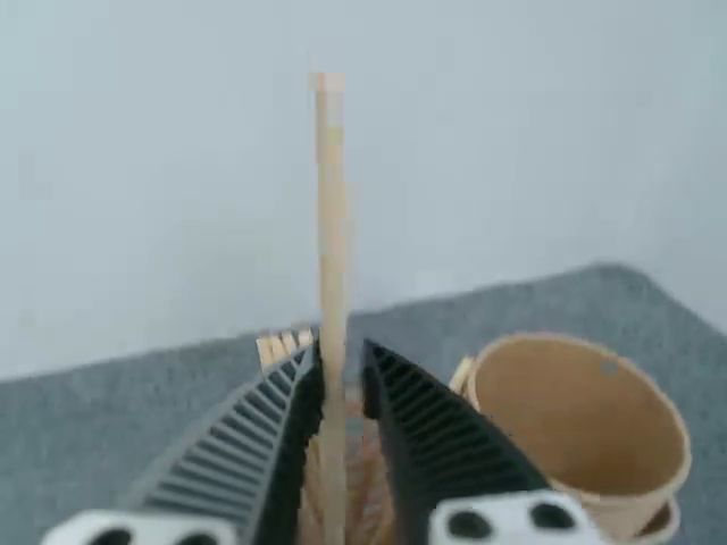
point (439, 304) observed depth	22.3 inches
3D dist point (56, 176) to point (141, 367)	6.9 inches
depth of point (56, 176)	12.1 inches
camera depth of point (427, 58)	15.2 inches
farther from viewpoint point (141, 367) vs point (652, 114)	point (652, 114)
camera proximity point (498, 374) vs point (358, 334)	point (498, 374)
line length point (652, 114) to point (427, 58)	11.9 inches
